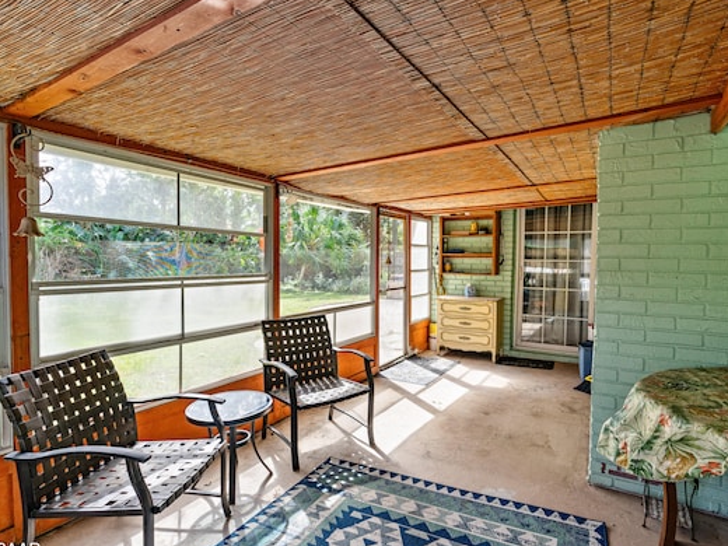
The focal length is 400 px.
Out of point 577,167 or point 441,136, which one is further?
point 577,167

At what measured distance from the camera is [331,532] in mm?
2085

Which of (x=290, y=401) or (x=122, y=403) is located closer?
(x=122, y=403)

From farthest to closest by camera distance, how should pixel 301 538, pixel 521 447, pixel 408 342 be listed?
pixel 408 342
pixel 521 447
pixel 301 538

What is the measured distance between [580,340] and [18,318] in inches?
234

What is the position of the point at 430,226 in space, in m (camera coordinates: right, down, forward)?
(1.10, -0.77, 6.59)

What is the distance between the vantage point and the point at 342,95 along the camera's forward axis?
6.19 ft

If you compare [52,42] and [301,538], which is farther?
[301,538]

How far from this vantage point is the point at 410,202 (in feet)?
16.6

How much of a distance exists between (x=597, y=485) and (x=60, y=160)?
12.3 feet

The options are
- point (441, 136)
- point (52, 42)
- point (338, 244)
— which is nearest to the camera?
point (52, 42)

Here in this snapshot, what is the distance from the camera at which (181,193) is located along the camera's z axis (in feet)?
9.64

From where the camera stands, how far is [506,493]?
7.97ft

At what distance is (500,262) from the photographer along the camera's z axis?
19.8ft

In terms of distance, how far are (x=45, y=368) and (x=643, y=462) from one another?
106 inches

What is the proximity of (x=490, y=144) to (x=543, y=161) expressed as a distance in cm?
81

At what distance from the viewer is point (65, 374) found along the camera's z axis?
2.00 m

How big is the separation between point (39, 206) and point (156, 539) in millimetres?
1852

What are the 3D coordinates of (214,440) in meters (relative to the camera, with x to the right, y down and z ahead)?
(-0.82, 0.92, 2.23)

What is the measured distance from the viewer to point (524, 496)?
2399 mm

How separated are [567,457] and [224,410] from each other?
7.96 ft

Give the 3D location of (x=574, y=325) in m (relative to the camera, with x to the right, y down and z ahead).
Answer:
(2.98, 0.74, 5.59)

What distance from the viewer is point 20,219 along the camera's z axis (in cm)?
211
